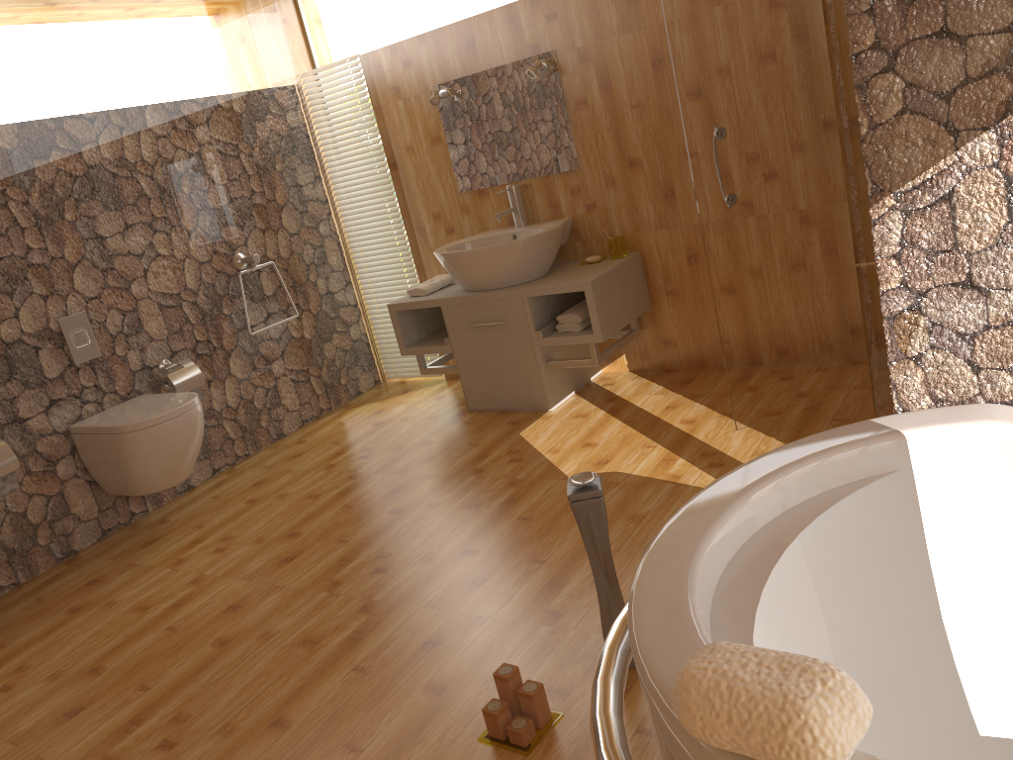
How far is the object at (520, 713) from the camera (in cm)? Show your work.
Edge pixels: (517, 665), (494, 744)
Actual size ≈ 18.0 cm
Apparent size = sqrt((517 - 494)^2 + (744 - 665)^2) = 82 px
Focal length ≈ 880 px
Depth = focal length * actual size / apparent size = 880 * 18.0 / 82 = 193.2 cm
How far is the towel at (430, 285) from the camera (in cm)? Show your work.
Edge pixels: (407, 295), (452, 277)
Actual size ≈ 24.1 cm
Apparent size = sqrt((452 - 407)^2 + (295 - 277)^2) = 48 px
Depth = focal length * actual size / apparent size = 880 * 24.1 / 48 = 441.8 cm
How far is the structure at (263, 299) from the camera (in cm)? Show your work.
Edge pixels: (239, 252), (255, 334)
Actual size ≈ 41.3 cm
Apparent size = sqrt((255 - 239)^2 + (334 - 252)^2) = 84 px
Depth = focal length * actual size / apparent size = 880 * 41.3 / 84 = 432.7 cm
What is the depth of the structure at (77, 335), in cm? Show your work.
Edge pixels: (71, 315), (88, 360)
Actual size ≈ 20.4 cm
Apparent size = sqrt((88 - 71)^2 + (360 - 315)^2) = 48 px
Depth = focal length * actual size / apparent size = 880 * 20.4 / 48 = 374.0 cm
